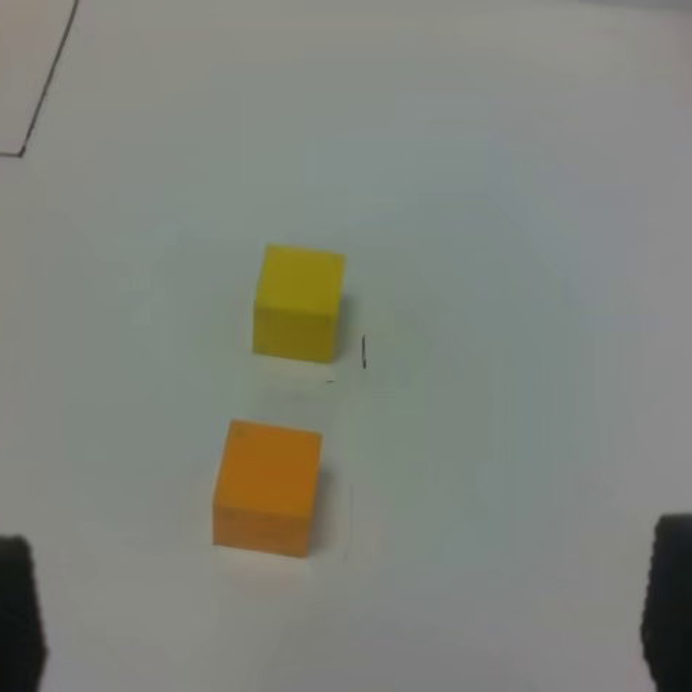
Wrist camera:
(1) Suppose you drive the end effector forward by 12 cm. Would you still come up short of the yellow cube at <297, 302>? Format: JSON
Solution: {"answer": true}
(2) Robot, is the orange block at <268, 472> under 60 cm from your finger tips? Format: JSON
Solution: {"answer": true}
